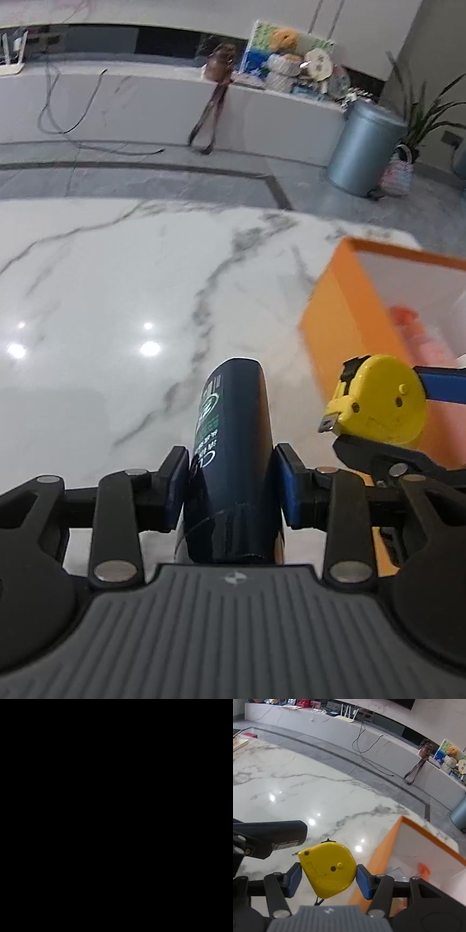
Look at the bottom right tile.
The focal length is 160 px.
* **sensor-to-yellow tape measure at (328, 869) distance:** 13.9 cm
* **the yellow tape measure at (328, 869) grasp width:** 4.4 cm
